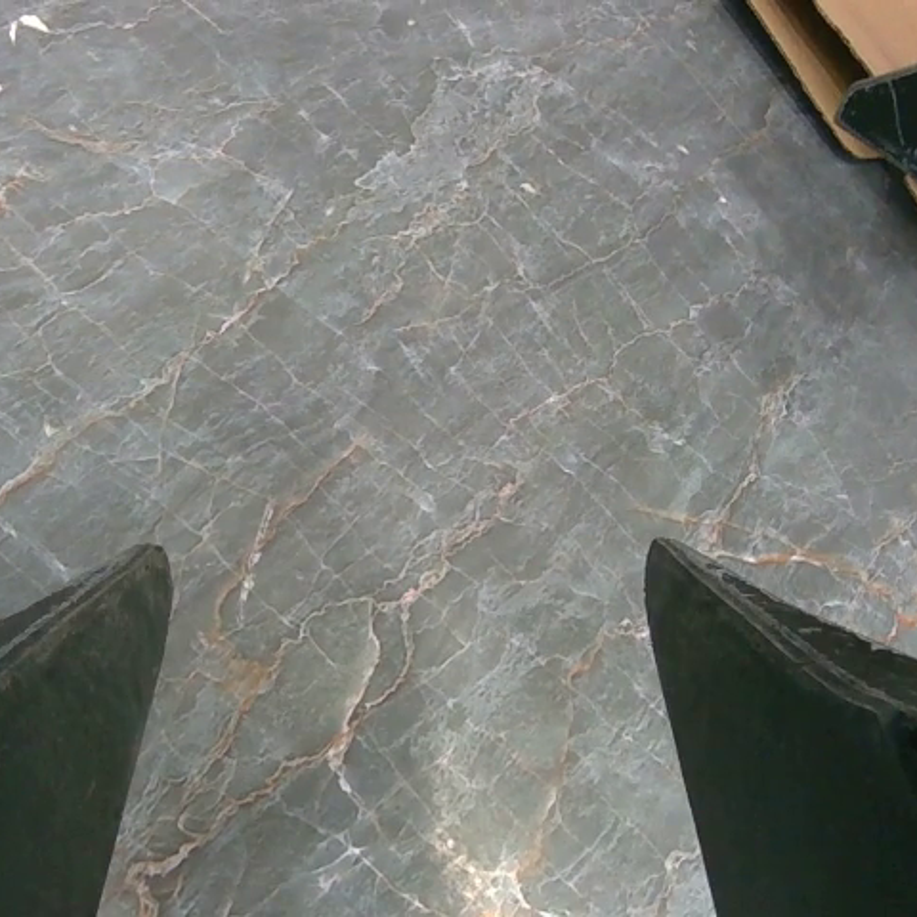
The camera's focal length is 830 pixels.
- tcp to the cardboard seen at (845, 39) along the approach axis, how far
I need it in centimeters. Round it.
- Around 25 cm
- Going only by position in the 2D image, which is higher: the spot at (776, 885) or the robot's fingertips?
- The robot's fingertips
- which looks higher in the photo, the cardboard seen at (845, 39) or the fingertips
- The cardboard seen at (845, 39)
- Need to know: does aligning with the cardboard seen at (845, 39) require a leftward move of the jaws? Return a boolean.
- False
